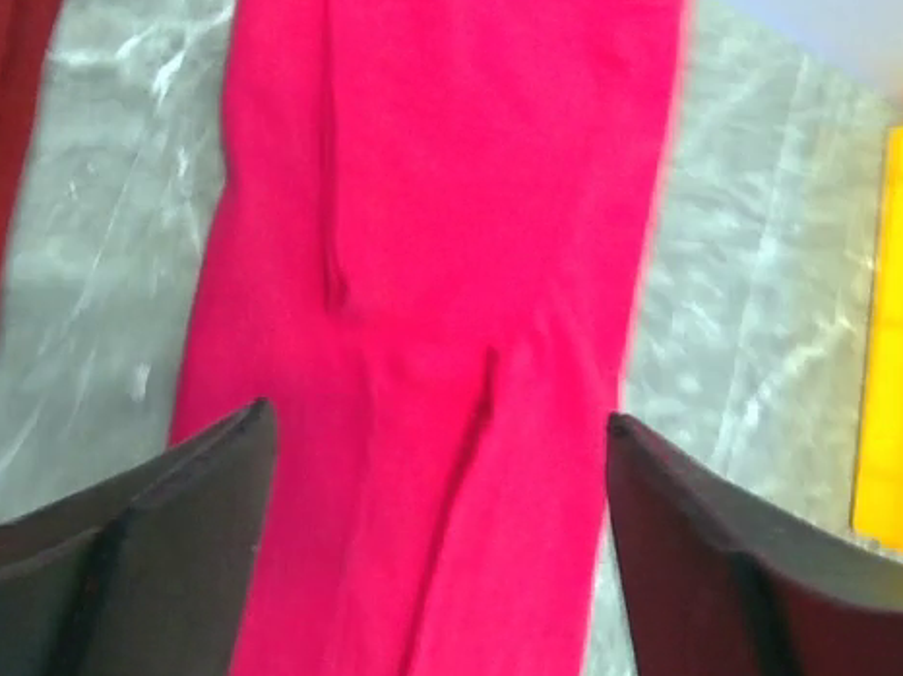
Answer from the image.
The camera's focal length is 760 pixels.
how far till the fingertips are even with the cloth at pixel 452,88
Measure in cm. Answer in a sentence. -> The forward offset of the cloth at pixel 452,88 from the gripper's fingertips along the approach axis is 23.2 centimetres.
